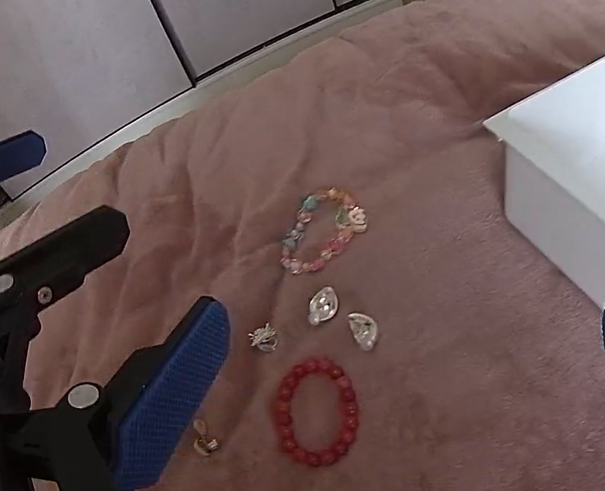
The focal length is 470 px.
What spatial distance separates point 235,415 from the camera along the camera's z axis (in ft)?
1.028

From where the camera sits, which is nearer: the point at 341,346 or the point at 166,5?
the point at 341,346

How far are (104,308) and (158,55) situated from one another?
1.310m

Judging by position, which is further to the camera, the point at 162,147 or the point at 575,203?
the point at 162,147

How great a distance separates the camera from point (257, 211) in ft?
1.322

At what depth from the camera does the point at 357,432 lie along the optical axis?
0.279m

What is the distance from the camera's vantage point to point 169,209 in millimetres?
431

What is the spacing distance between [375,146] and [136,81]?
137.3 centimetres

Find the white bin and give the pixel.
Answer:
[558,205]

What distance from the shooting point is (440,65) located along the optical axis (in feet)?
1.338

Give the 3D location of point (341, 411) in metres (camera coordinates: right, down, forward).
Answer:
(0.020, 0.109, 0.291)

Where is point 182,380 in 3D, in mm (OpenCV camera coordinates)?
(-27, 29, 96)

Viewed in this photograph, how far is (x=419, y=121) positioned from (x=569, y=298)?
0.660 feet

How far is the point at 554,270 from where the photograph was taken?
0.938 feet

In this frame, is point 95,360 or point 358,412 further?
point 95,360

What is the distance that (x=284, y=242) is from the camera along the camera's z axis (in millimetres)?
383

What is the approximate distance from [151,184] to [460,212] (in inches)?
11.98

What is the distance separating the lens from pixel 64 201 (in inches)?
19.31
